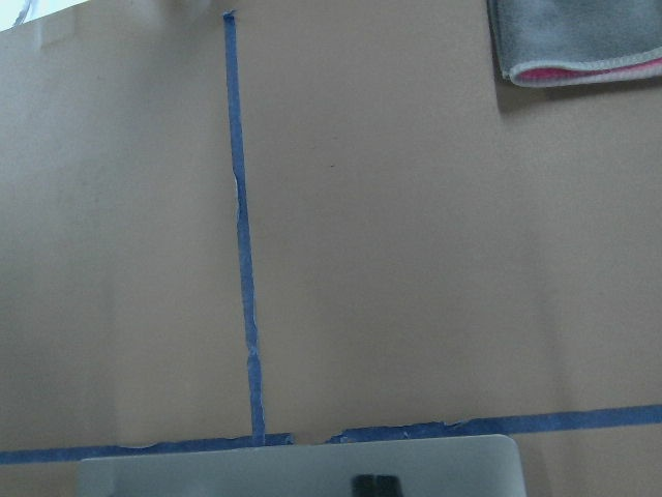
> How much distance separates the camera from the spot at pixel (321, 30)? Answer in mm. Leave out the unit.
378
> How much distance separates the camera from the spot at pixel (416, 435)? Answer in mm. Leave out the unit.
300
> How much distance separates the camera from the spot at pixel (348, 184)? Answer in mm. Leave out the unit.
346
